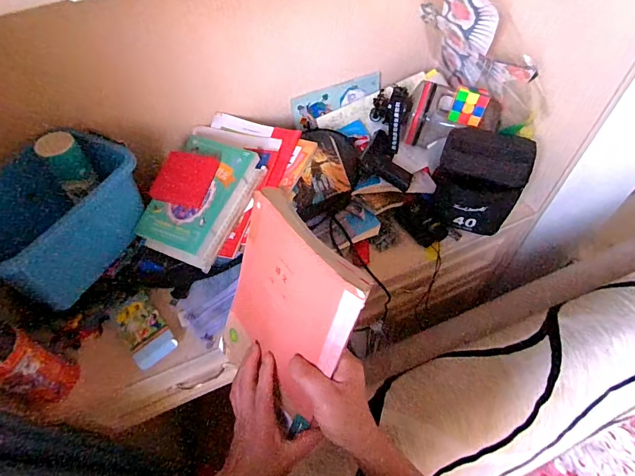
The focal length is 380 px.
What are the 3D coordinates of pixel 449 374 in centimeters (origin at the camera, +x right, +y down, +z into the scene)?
(19.7, 20.3, 56.7)

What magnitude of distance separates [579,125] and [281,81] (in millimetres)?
531

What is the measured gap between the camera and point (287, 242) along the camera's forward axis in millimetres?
373

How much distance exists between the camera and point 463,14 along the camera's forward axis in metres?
0.620

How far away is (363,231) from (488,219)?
0.230m

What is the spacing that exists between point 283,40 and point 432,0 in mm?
285

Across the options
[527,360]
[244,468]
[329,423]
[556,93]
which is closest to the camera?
[329,423]

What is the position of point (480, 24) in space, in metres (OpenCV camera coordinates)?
(0.261, -0.342, 0.609)

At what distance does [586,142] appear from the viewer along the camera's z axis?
60.8cm

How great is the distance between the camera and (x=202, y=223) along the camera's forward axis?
64.5 cm

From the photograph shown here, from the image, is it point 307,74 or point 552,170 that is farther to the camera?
point 307,74

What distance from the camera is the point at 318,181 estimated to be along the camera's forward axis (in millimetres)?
701

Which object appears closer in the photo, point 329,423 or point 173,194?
point 329,423

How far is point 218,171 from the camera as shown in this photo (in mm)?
690

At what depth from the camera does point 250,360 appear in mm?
443

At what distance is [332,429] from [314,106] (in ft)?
2.140

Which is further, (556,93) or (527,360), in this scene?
(556,93)

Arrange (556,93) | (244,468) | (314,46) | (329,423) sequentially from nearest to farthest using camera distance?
(329,423), (244,468), (556,93), (314,46)

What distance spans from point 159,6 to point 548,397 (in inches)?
34.01

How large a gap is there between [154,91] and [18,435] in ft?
1.954

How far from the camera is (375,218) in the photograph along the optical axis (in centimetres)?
71.4

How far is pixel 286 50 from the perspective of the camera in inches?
28.97

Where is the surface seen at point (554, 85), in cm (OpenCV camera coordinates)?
(38.8, -24.8, 62.2)
